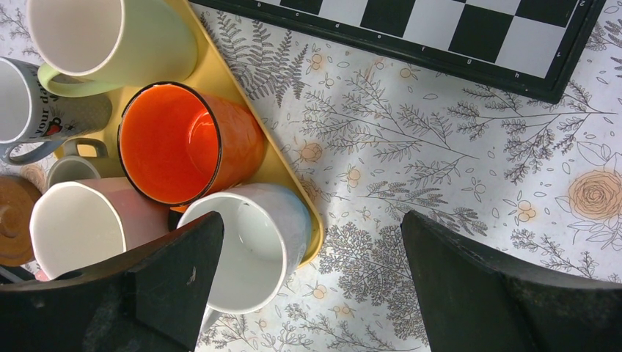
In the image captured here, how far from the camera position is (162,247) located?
0.10 metres

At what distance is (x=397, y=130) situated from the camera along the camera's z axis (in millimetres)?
274

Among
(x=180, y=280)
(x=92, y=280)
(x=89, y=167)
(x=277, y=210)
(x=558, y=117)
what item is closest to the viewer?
(x=92, y=280)

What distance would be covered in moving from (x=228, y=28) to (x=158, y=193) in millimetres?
169

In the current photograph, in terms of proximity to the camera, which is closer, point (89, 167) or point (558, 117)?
point (558, 117)

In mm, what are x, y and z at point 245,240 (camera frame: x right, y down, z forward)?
(-66, 58, 306)

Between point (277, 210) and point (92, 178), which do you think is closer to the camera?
point (277, 210)

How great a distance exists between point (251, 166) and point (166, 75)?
0.357ft

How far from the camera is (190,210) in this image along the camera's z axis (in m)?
0.22

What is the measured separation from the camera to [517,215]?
0.854 ft

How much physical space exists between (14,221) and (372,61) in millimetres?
445

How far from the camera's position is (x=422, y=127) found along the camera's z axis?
27.0 centimetres

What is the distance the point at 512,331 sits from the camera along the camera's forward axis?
0.07 metres

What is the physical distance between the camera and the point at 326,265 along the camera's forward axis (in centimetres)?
30.2

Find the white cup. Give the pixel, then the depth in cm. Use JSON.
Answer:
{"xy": [249, 242], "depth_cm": 30.5}

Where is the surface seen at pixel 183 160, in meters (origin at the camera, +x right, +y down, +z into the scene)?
(-0.122, -0.018, 0.297)

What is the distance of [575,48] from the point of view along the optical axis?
224 millimetres

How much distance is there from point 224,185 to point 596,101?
0.962 ft
